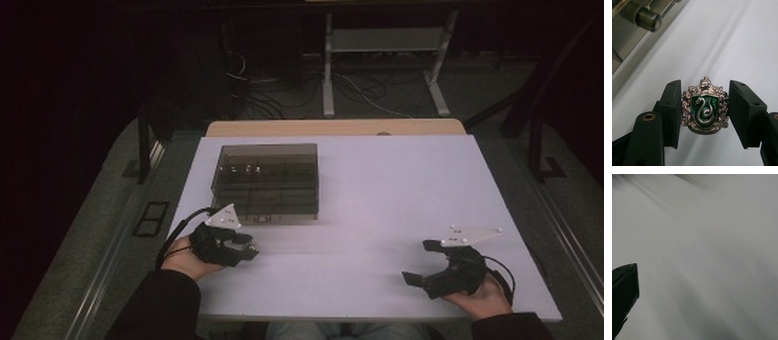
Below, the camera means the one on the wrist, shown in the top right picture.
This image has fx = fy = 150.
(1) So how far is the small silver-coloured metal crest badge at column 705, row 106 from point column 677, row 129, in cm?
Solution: 2.1 centimetres
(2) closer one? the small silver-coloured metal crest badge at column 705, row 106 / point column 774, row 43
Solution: the small silver-coloured metal crest badge at column 705, row 106
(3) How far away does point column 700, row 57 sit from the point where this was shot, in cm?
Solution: 17.3 centimetres
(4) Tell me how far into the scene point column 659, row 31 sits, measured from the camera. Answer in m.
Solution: 0.183 metres
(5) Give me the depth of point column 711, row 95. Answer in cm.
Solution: 8.7 centimetres
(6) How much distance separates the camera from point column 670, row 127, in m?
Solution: 0.073 metres
